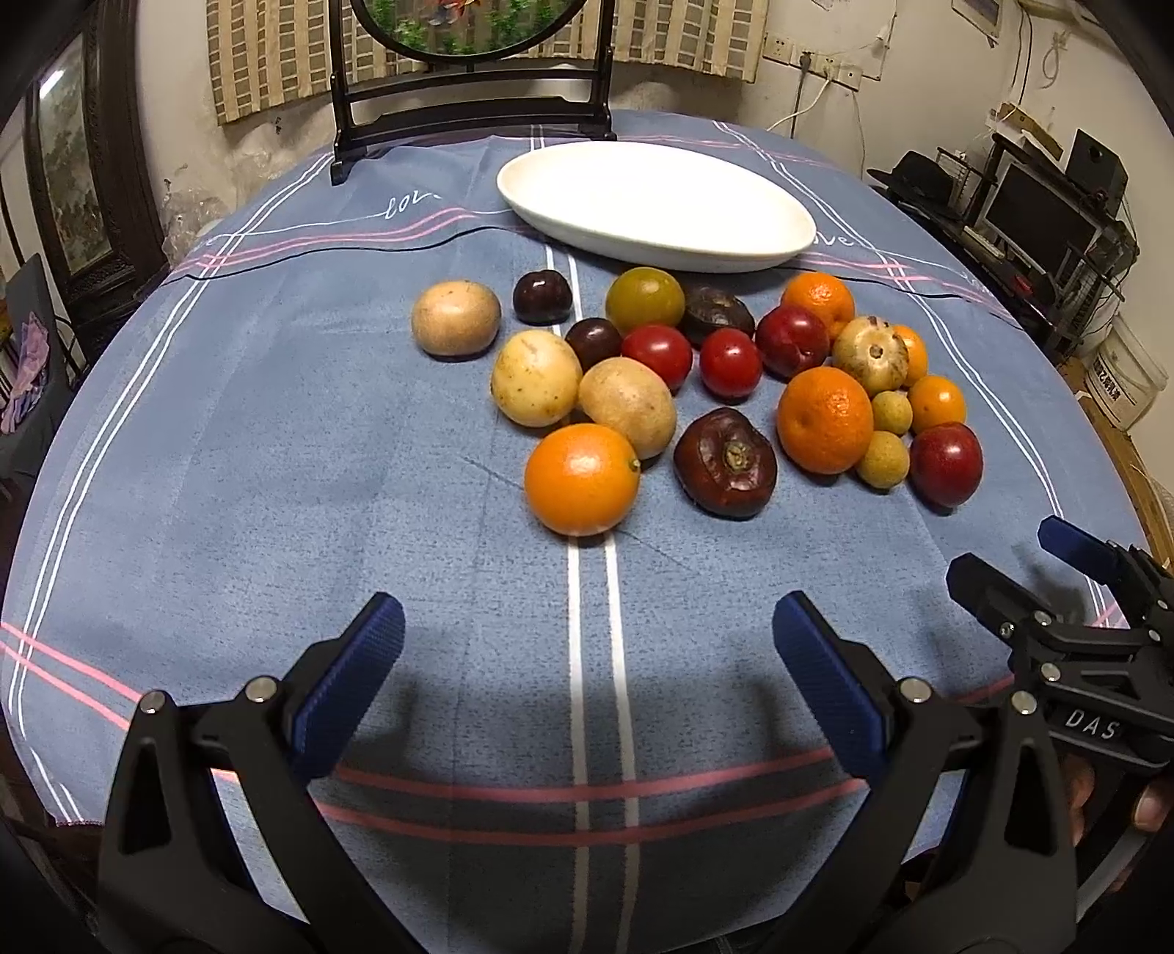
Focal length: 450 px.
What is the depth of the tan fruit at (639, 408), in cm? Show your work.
Actual size ≈ 4.0 cm
Endpoints: (590, 369), (673, 436)
Size in pixels = √((673 - 590)² + (436 - 369)²) = 107 px
Depth = focal length · actual size / size in pixels = 450 · 4.0 / 107 = 16.8 cm
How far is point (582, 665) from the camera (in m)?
0.130
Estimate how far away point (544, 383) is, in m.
0.169
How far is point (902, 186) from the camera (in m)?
0.876
